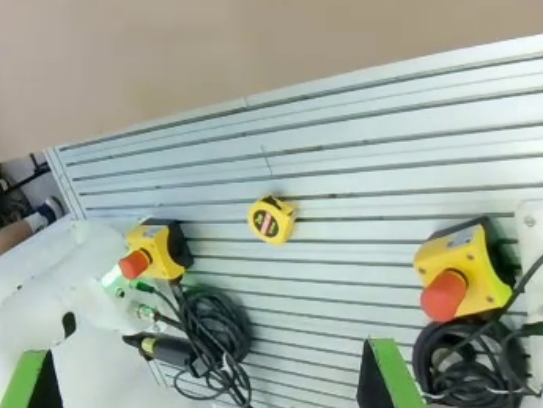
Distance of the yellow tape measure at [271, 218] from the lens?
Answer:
I'd say 70.4 cm.
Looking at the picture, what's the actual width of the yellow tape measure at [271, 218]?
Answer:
Approximately 6.0 cm.
